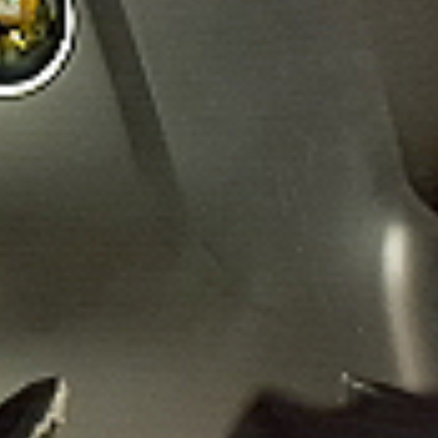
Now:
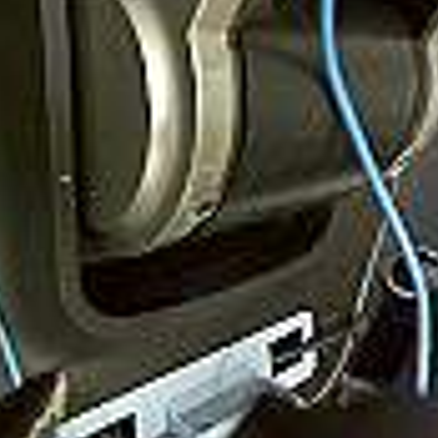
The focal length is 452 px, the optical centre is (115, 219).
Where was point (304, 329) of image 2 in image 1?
out of view
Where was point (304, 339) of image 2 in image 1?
out of view
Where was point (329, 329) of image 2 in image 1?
out of view
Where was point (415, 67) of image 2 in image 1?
out of view
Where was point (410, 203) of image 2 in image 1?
out of view
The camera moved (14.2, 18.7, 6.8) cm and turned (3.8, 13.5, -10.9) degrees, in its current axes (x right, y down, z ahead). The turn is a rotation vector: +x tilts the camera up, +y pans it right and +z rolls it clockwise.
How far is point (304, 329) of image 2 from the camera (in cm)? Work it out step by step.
In image 1: out of view, so can't triangulate
Depth by eye ~ 32.9 cm
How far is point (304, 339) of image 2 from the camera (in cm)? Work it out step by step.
In image 1: out of view, so can't triangulate
Depth by eye ~ 33.0 cm
